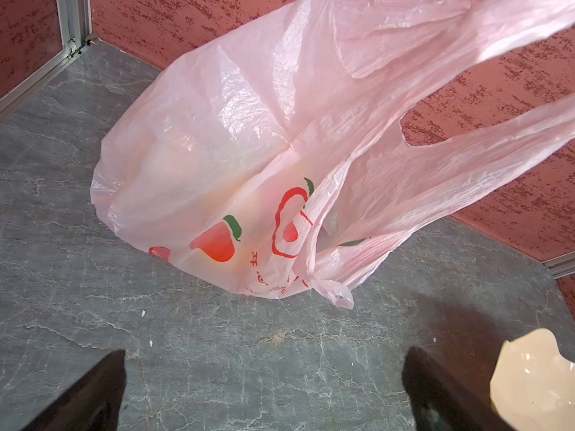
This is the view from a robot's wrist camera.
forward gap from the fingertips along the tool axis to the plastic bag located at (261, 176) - 15.6 cm
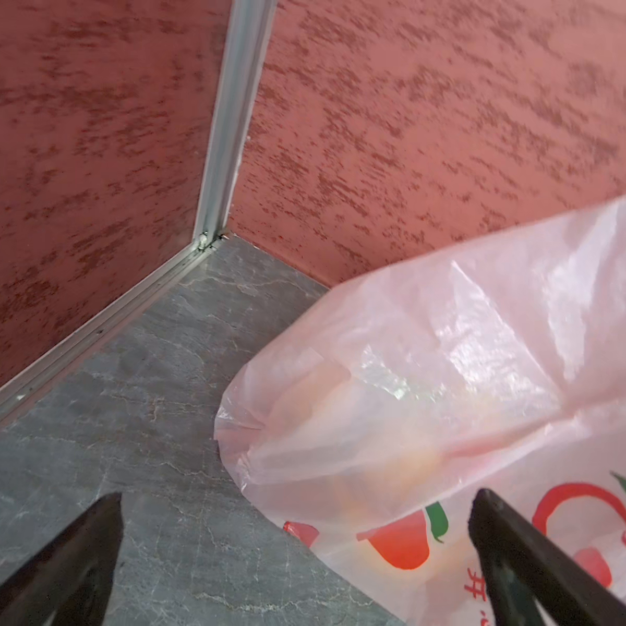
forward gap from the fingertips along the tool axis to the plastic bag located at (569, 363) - 8.0 cm
